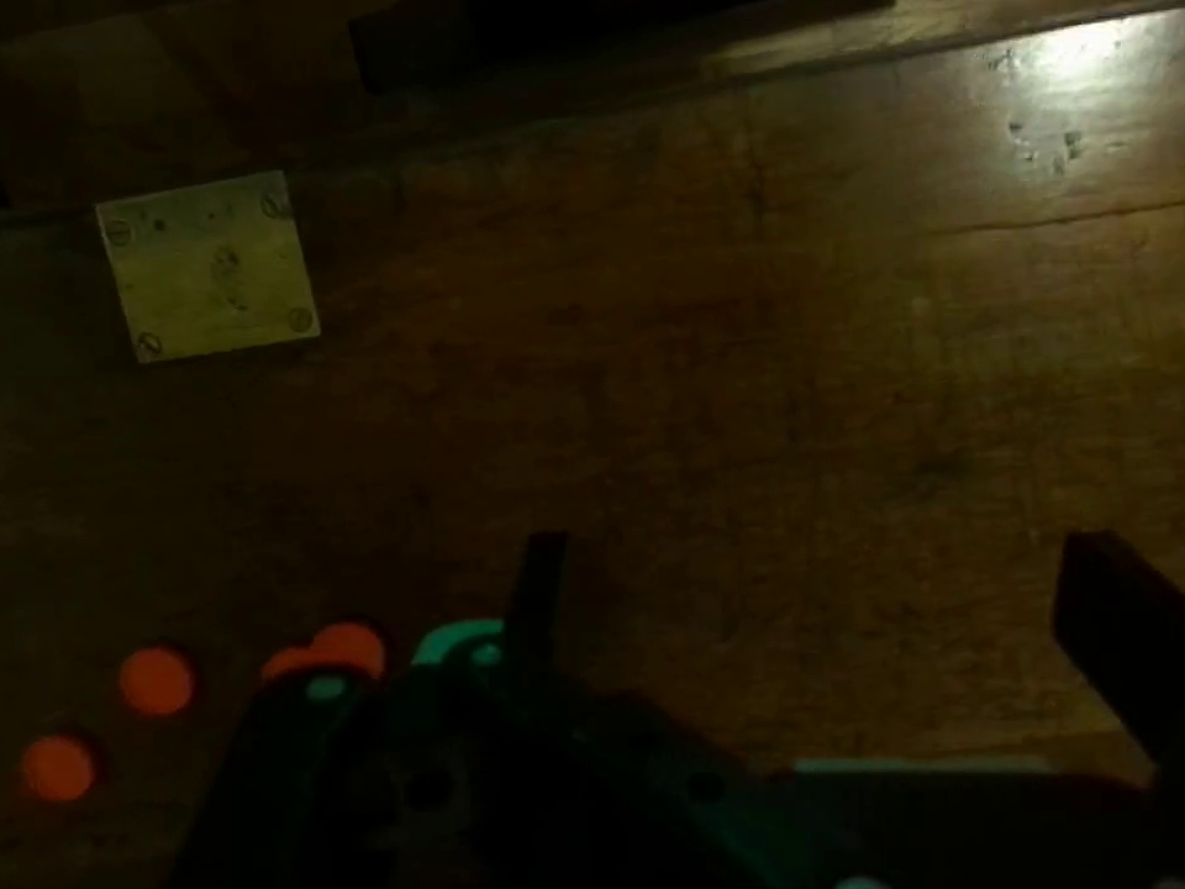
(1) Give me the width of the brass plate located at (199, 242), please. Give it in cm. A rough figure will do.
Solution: 8 centimeters
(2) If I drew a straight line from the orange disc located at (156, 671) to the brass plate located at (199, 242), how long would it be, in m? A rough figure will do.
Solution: 0.19 meters
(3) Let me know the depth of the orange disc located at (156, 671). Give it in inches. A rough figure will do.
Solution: 16 inches
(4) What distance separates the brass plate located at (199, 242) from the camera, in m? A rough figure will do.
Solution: 0.36 meters
